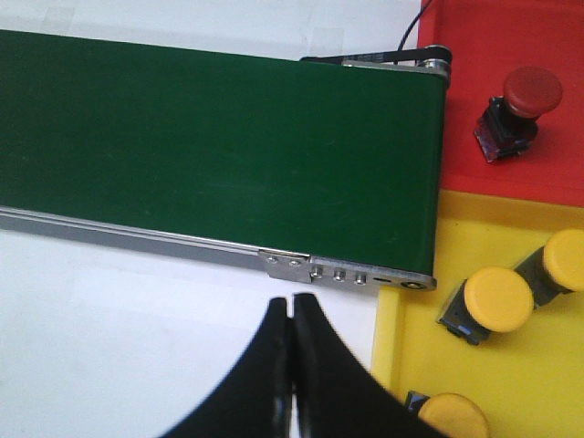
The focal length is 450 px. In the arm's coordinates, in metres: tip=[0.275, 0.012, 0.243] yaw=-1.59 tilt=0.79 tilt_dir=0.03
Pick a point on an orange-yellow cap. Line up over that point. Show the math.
Orange-yellow cap: pixel (449, 412)
Going straight down, the gripper lands at: (318, 387)
Gap right in the picture: about 0.071 m
Gap up in the picture: about -0.019 m
Picture right, in the arm's axes = (cos(yaw), sin(yaw)) = (cos(-1.59), sin(-1.59)) = (-0.019, -1.000)
Picture up, in the arm's axes = (-sin(yaw), cos(yaw)) = (1.000, -0.019)
Move = gap right * picture right + gap up * picture up = 0.071 * (-0.019, -1.000) + (-0.019) * (1.000, -0.019) = (-0.020, -0.071) m
New position = tip + move = (0.275, 0.012) + (-0.020, -0.071) = (0.255, -0.059) m
Length of the move = sqrt((-0.020)^2 + (-0.071)^2) = 0.074 m
Lined up before moving (within 0.02 m)? 0.074 >= 0.02, so no
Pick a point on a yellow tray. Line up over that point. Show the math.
Yellow tray: pixel (524, 374)
Going straight down, the gripper lands at: (318, 387)
Gap right in the picture: about 0.144 m
Gap up in the picture: about 0.006 m
Picture right, in the arm's axes = (cos(yaw), sin(yaw)) = (cos(-1.59), sin(-1.59)) = (-0.019, -1.000)
Picture up, in the arm's axes = (-sin(yaw), cos(yaw)) = (1.000, -0.019)
Move = gap right * picture right + gap up * picture up = 0.144 * (-0.019, -1.000) + 0.006 * (1.000, -0.019) = (0.003, -0.144) m
New position = tip + move = (0.275, 0.012) + (0.003, -0.144) = (0.278, -0.132) m
Length of the move = sqrt(0.003^2 + (-0.144)^2) = 0.144 m
Lined up before moving (within 0.02 m)? 0.144 >= 0.02, so no
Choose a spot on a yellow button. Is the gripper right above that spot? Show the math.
Yellow button: pixel (497, 294)
Going straight down, the gripper lands at: (318, 387)
Gap right in the picture: about 0.108 m
Gap up in the picture: about 0.044 m
Picture right, in the arm's axes = (cos(yaw), sin(yaw)) = (cos(-1.59), sin(-1.59)) = (-0.019, -1.000)
Picture up, in the arm's axes = (-sin(yaw), cos(yaw)) = (1.000, -0.019)
Move = gap right * picture right + gap up * picture up = 0.108 * (-0.019, -1.000) + 0.044 * (1.000, -0.019) = (0.042, -0.109) m
New position = tip + move = (0.275, 0.012) + (0.042, -0.109) = (0.317, -0.097) m
Length of the move = sqrt(0.042^2 + (-0.109)^2) = 0.117 m
Lined up (within 0.02 m)? 0.117 >= 0.02, so no
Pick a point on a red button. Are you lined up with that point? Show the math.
Red button: pixel (532, 88)
Going straight down, the gripper lands at: (318, 387)
Gap right in the picture: about 0.156 m
Gap up in the picture: about 0.184 m
Picture right, in the arm's axes = (cos(yaw), sin(yaw)) = (cos(-1.59), sin(-1.59)) = (-0.019, -1.000)
Picture up, in the arm's axes = (-sin(yaw), cos(yaw)) = (1.000, -0.019)
Move = gap right * picture right + gap up * picture up = 0.156 * (-0.019, -1.000) + 0.184 * (1.000, -0.019) = (0.181, -0.159) m
New position = tip + move = (0.275, 0.012) + (0.181, -0.159) = (0.456, -0.147) m
Length of the move = sqrt(0.181^2 + (-0.159)^2) = 0.241 m
Lined up (within 0.02 m)? 0.241 >= 0.02, so no
